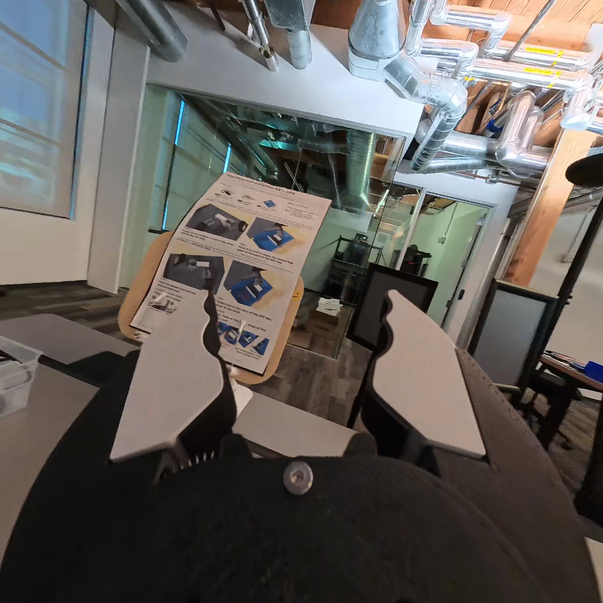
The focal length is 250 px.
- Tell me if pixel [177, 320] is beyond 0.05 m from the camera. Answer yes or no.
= yes
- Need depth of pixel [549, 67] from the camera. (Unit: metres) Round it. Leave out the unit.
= 2.0
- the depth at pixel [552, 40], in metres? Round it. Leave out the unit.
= 2.1
